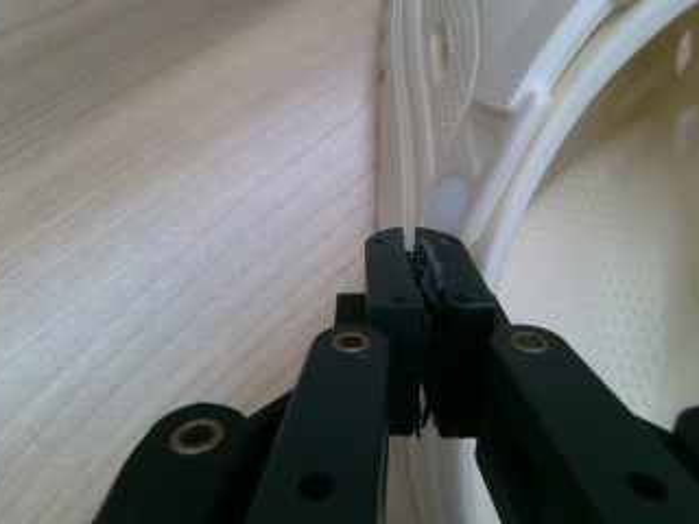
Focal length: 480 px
1. Estimate the true distance between the point at column 92, row 40 and the point at column 73, row 94.
A. 1.5 inches
B. 0.8 inches
B. 0.8 inches
2. whats closer to the camera the point at column 538, row 123 or the point at column 73, row 94
A. the point at column 538, row 123
B. the point at column 73, row 94
A. the point at column 538, row 123
3. Along the viewing direction, how far away is the point at column 79, row 236?
A. 9.5 inches
B. 5.6 inches
B. 5.6 inches
4. I need to know if the point at column 188, row 57 is closer than 13 inches to the camera.
A. Yes
B. No
A. Yes
5. How far do you reckon the point at column 51, row 197 is from the point at column 188, row 57?
A. 1.2 inches
B. 5.2 inches
C. 0.6 inches
D. 2.5 inches
D. 2.5 inches
6. Need depth of the point at column 92, row 40 from the camera.
A. 3.1 inches
B. 6.1 inches
C. 12.1 inches
D. 24.0 inches
B. 6.1 inches
7. Distance from the point at column 79, row 236 to the point at column 302, row 138?
A. 3.0 inches
B. 1.8 inches
A. 3.0 inches
